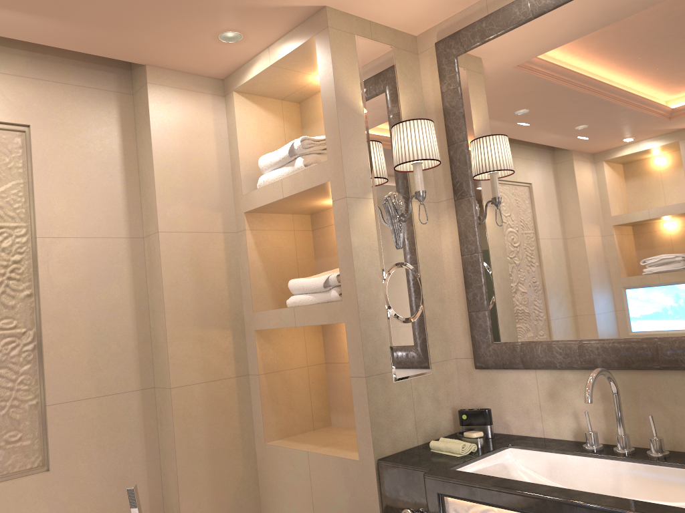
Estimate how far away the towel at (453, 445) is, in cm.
204.5
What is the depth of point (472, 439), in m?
2.094
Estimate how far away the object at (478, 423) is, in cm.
220.5
